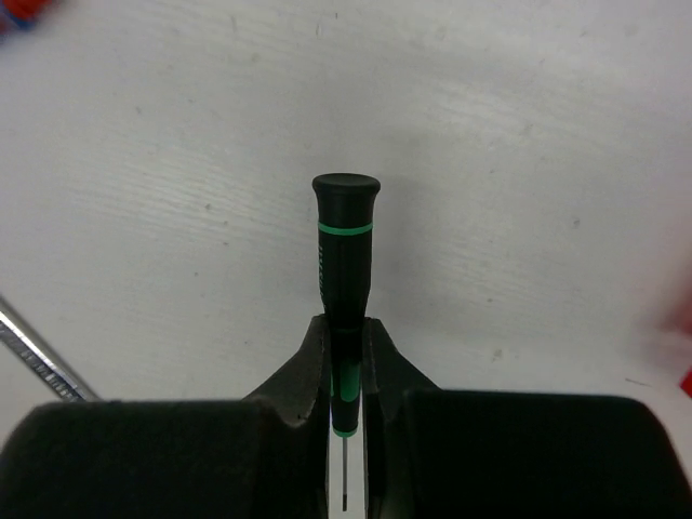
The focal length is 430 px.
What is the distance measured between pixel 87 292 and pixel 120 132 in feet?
0.249

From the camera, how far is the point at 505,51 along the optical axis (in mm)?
147

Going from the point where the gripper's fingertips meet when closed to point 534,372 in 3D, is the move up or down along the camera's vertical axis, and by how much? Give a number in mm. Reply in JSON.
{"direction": "down", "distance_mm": 26}

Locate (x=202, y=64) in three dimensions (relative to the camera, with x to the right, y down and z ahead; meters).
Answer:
(-0.055, -0.073, 0.155)

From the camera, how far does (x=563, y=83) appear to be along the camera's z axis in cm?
14.9

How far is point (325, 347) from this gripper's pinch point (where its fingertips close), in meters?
0.037

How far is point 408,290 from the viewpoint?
0.592ft

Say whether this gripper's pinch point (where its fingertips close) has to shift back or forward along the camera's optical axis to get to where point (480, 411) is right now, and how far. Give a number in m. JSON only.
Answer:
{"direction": "back", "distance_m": 0.114}

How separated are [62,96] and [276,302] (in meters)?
0.116

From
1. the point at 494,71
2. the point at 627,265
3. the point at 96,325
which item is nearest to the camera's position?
the point at 494,71

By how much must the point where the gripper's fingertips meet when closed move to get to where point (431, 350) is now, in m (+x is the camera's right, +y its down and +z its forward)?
(0.038, 0.016, 0.041)

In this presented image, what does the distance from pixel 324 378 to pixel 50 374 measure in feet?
0.611

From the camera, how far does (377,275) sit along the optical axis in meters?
0.179

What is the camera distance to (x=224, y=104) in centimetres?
16.0

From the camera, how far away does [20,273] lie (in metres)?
0.191

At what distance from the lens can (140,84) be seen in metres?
0.159

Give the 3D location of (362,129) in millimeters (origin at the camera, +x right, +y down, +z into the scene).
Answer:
(4, -50, 159)

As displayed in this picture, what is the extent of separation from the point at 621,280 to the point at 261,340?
156 millimetres

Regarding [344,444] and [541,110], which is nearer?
[541,110]

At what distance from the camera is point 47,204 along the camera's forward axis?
179 mm

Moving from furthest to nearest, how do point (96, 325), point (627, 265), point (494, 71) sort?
1. point (96, 325)
2. point (627, 265)
3. point (494, 71)

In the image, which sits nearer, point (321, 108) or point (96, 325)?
point (321, 108)

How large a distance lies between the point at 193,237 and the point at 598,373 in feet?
0.614

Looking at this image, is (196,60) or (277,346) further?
(277,346)

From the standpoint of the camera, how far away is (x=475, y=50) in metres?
0.148

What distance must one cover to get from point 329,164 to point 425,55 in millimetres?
52

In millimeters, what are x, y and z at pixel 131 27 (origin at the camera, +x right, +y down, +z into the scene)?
(-80, -85, 153)
